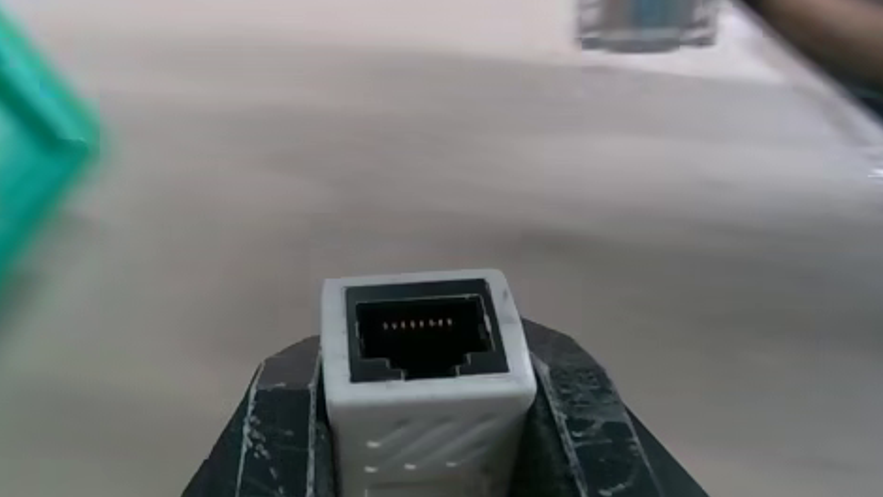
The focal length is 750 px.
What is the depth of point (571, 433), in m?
0.069
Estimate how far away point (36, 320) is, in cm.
14.5
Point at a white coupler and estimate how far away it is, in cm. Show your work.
Position in the image: (426, 403)
Endpoints: (330, 425), (525, 413)
Size in pixels = √((525 - 330)² + (425 - 413)²) = 195 px
Actual size ≈ 2.0 cm
Depth = focal length × actual size / size in pixels = 750 × 2.0 / 195 = 7.7 cm
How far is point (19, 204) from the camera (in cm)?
13.2
